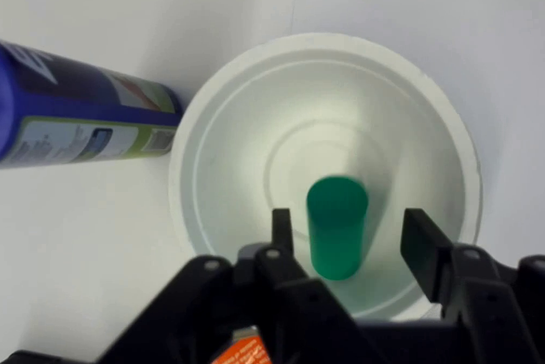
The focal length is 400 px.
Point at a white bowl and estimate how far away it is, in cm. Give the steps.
Pixel: (324, 43)
Edge pixels: (184, 114), (480, 221)
Size in the image = √((480 - 184)² + (221 - 114)²) = 315 px
True size ≈ 15.6 cm
Depth = focal length · true size / size in the image = 400 · 15.6 / 315 = 19.8 cm
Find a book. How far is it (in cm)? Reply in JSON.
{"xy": [241, 362], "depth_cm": 23.2}
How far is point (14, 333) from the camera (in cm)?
32.6
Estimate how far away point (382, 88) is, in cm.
20.6
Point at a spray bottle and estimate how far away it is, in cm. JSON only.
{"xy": [87, 114], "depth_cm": 16.3}
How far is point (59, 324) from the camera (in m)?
0.314
